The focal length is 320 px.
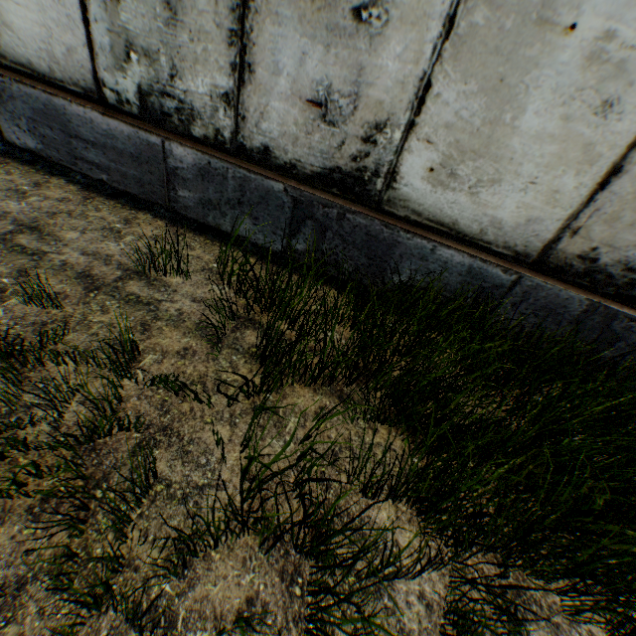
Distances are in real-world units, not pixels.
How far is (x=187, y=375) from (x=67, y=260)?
1454 mm

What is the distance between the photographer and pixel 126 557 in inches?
52.7

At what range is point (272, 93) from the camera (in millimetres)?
2213

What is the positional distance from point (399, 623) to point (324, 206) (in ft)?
8.31

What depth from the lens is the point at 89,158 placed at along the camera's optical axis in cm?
297

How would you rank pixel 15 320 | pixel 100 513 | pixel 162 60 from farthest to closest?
1. pixel 162 60
2. pixel 15 320
3. pixel 100 513

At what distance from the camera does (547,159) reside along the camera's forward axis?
196 cm

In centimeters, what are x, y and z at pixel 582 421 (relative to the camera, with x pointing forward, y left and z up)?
(219, -183, -72)

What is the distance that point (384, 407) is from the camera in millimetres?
2016

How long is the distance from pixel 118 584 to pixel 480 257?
9.11ft

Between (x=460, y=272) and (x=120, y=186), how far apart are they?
3202mm

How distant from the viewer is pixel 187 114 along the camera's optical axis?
2.48 metres

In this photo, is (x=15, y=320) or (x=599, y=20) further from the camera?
(x=15, y=320)

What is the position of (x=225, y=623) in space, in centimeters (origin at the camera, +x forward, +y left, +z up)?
(127, 37, -122)

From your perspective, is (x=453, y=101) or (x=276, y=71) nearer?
(x=453, y=101)

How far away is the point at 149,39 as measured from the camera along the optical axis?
225cm

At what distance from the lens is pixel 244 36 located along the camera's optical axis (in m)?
2.06

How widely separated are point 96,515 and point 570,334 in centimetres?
329

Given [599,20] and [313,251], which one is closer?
[599,20]

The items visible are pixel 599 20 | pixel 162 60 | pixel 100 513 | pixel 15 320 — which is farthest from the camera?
pixel 162 60

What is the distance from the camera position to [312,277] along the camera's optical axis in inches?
106

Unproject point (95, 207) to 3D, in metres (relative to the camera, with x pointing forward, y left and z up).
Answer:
(3.07, 2.14, 1.07)

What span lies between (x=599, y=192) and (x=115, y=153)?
3736 mm
